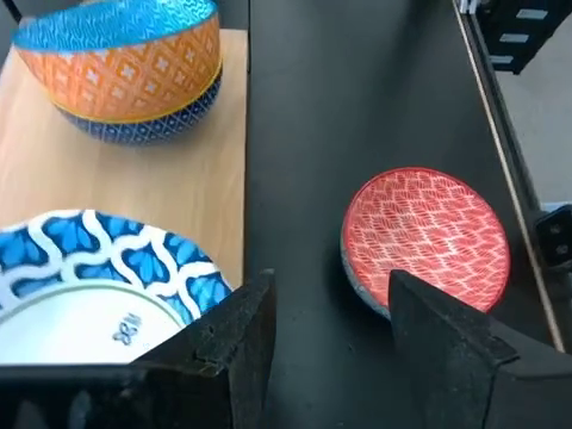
How far back from the lens is the point at (28, 235)? Roughly is fine.
8 inches
Which is closer: the point at (103, 341), the point at (435, 141)?
the point at (103, 341)
Of the two, the point at (0, 278) and the point at (288, 91), which one is farther back?
the point at (288, 91)
